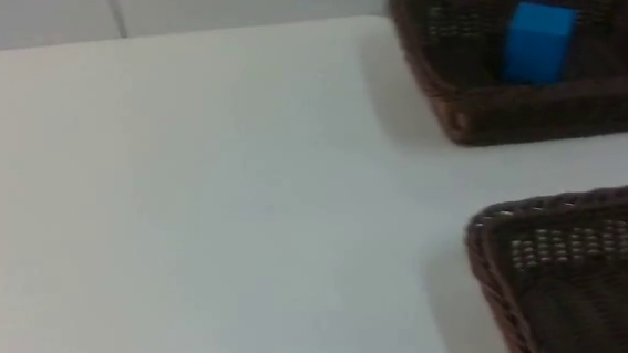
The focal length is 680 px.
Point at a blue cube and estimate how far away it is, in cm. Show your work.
Position in the image: (538, 35)
Edges: (506, 39), (567, 49)
Size in pixels = sqrt((567 - 506)**2 + (49 - 39)**2) = 62 px
Real size ~ 5.2 cm
Distance = focal length * real size / size in pixels = 680 * 5.2 / 62 = 57.0 cm
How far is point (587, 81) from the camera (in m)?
0.540
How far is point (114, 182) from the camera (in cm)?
58.2
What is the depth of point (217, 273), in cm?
51.4
